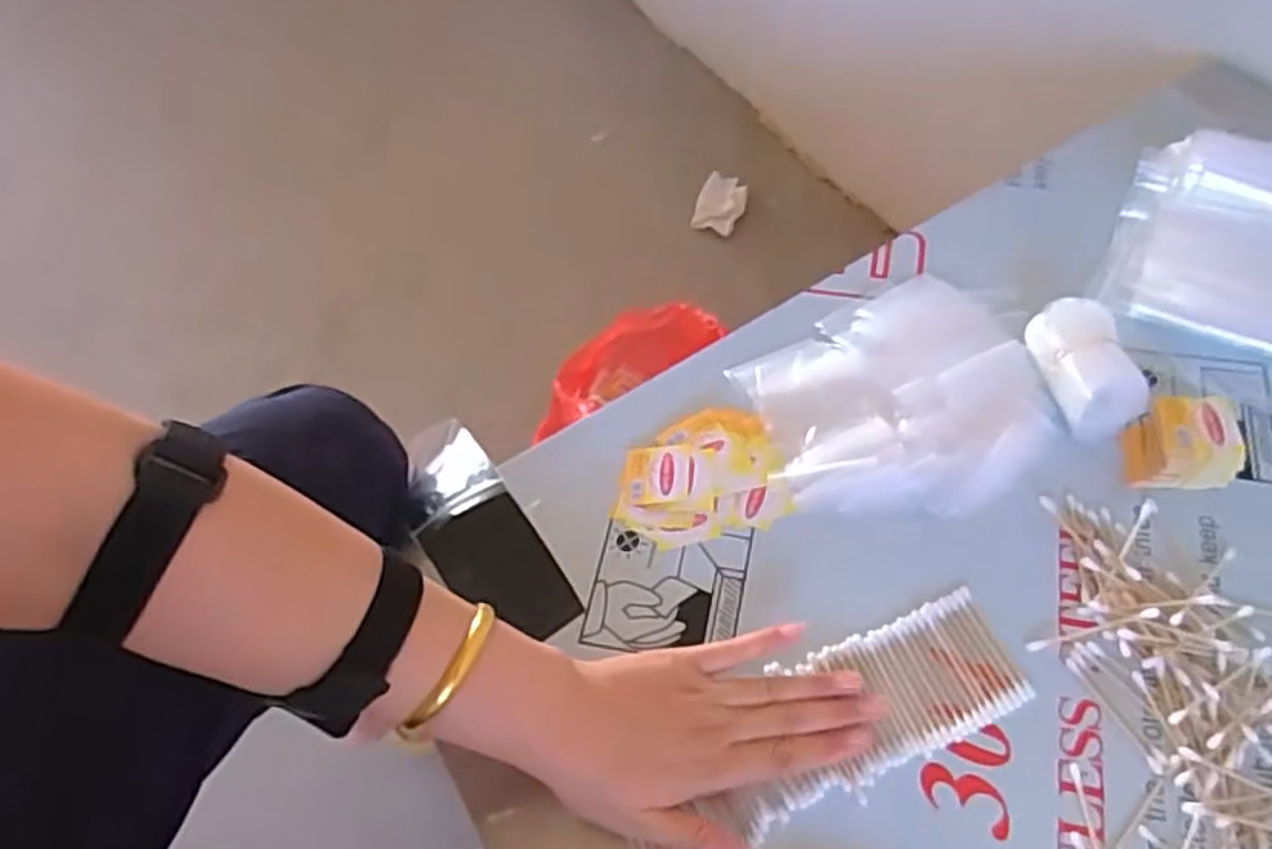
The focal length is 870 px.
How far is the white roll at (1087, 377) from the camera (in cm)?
55.0
